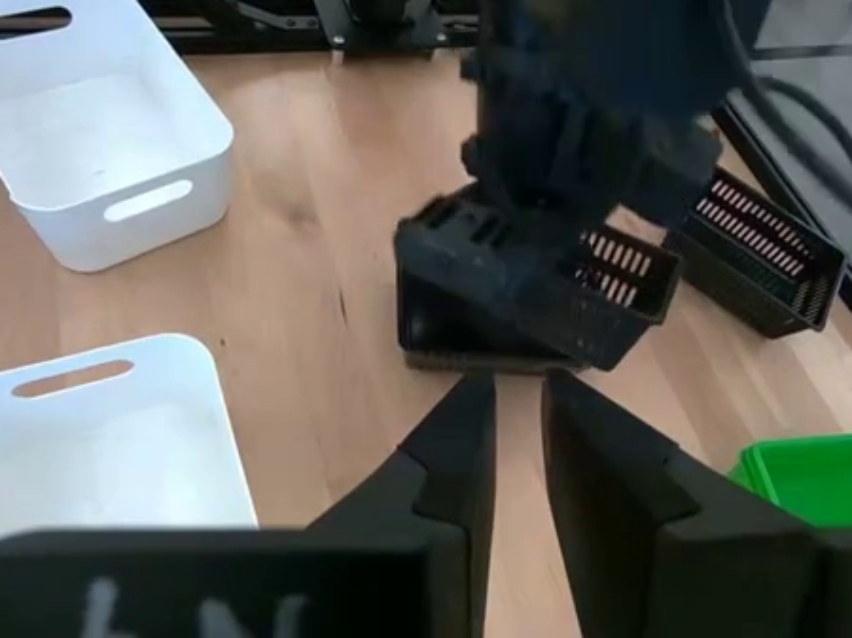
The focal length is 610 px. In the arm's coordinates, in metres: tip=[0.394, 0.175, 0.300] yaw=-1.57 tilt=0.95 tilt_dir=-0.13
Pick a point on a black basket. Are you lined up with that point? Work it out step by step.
Black basket: pixel (517, 288)
Spot straight below the gripper: (388, 607)
Error right in the picture ≈ 0.034 m
Error up in the picture ≈ 0.111 m
Picture right, in the arm's axes = (cos(yaw), sin(yaw)) = (cos(-1.57), sin(-1.57)) = (0.001, -1.000)
Picture up, in the arm's axes = (-sin(yaw), cos(yaw)) = (1.000, 0.001)
Move = error right × picture right + error up × picture up = 0.034 × (0.001, -1.000) + 0.111 × (1.000, 0.001) = (0.111, -0.034) m
Target = tip + move = (0.394, 0.175) + (0.111, -0.034) = (0.505, 0.141) m
Distance to move = √(0.111² + (-0.034)²) = 0.116 m
Lined up (within 0.02 m)? 0.116 ≥ 0.02, so no
